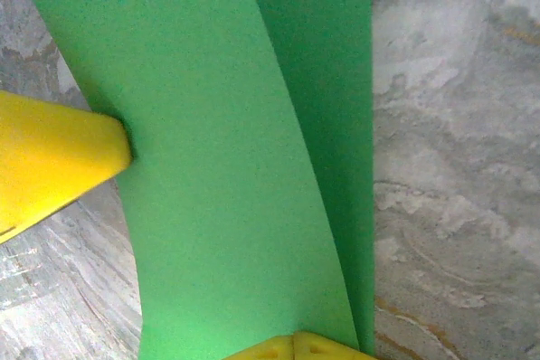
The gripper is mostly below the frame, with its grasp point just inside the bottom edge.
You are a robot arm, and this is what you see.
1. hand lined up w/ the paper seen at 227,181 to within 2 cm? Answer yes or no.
no
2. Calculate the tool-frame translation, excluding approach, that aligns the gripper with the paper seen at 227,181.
Move the gripper 1.7 cm left and 4.2 cm up.
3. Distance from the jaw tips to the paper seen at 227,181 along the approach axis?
Estimated 1.6 cm.
